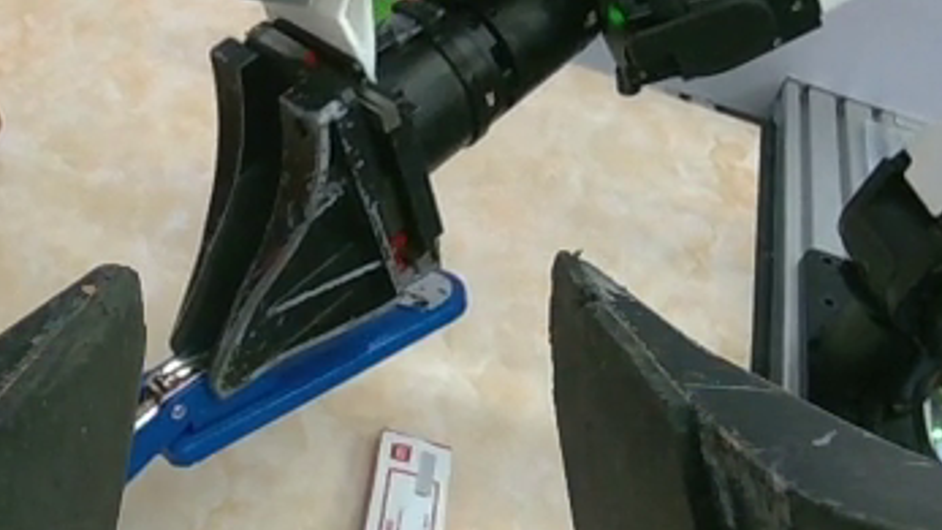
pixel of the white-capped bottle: not found
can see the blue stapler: 1
